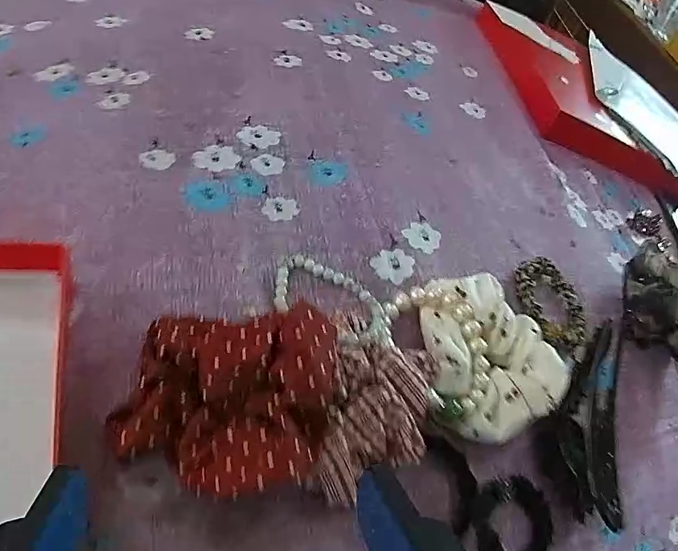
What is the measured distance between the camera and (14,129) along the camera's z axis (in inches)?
10.10

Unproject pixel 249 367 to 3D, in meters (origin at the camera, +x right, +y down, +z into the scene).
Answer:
(-0.031, 0.032, 0.170)

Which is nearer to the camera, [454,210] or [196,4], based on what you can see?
[454,210]

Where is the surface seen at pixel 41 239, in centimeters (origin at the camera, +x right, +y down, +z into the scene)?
(-14.9, -2.3, 22.0)

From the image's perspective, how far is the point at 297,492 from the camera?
191 mm

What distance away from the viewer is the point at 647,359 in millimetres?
315

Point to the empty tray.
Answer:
[49, 371]

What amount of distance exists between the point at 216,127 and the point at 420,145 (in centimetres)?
14.5

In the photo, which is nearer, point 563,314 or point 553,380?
point 553,380

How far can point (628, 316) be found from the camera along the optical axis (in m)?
0.30

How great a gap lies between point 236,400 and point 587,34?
45.40 inches

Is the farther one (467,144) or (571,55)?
(571,55)

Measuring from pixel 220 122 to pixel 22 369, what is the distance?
19.9cm

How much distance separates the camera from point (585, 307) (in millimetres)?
316

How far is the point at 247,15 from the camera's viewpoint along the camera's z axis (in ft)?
1.32

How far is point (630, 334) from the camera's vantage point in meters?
0.31

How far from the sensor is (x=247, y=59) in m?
0.36

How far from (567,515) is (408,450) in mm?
120
